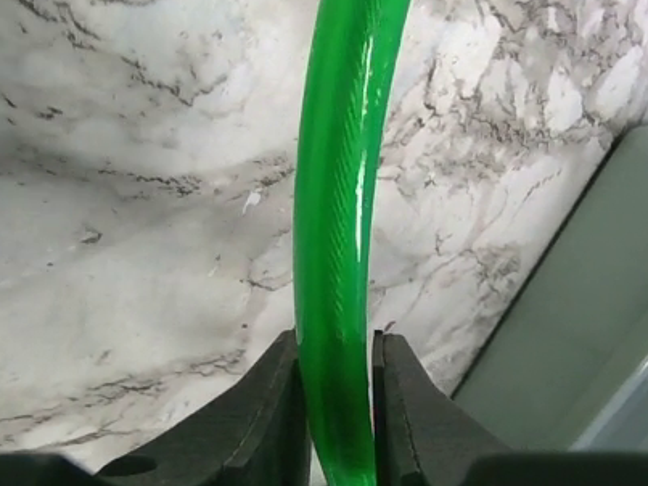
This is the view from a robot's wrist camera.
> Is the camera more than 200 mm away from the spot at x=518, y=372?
Yes.
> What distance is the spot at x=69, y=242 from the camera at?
155 mm.
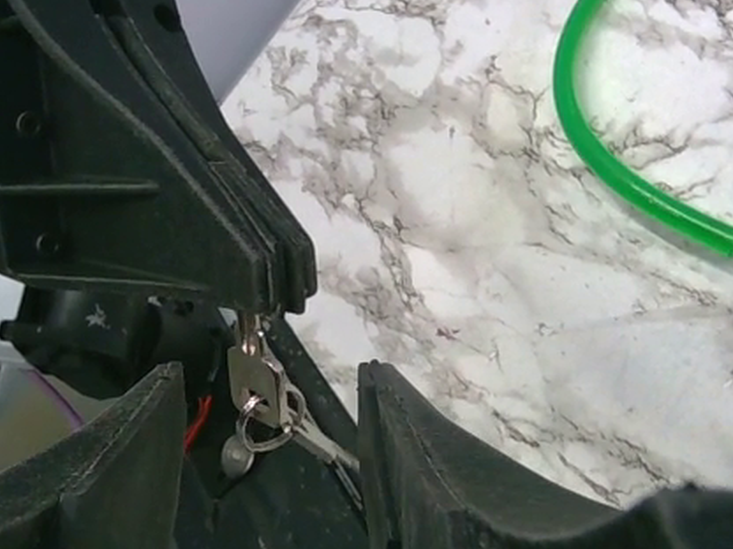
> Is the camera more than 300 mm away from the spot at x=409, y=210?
Yes.
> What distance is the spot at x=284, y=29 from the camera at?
630 mm.
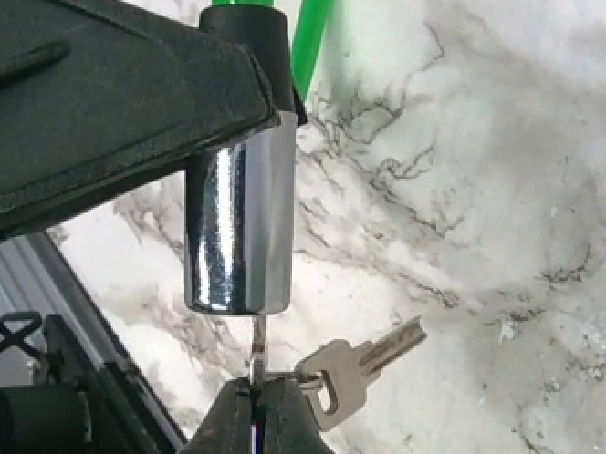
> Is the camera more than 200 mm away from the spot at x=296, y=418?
No.
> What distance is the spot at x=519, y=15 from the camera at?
257 mm.
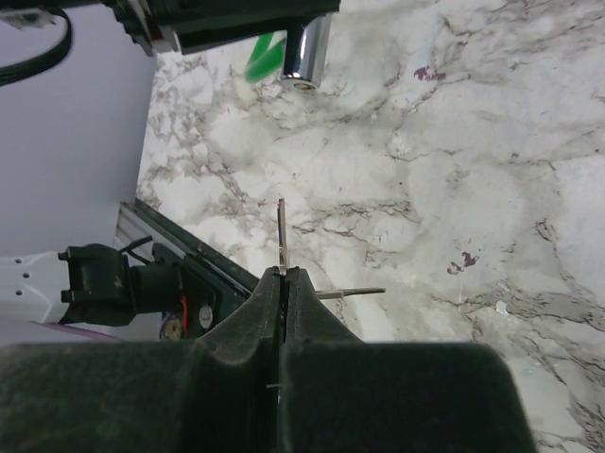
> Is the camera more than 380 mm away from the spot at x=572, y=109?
No.
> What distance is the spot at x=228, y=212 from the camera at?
437 mm.
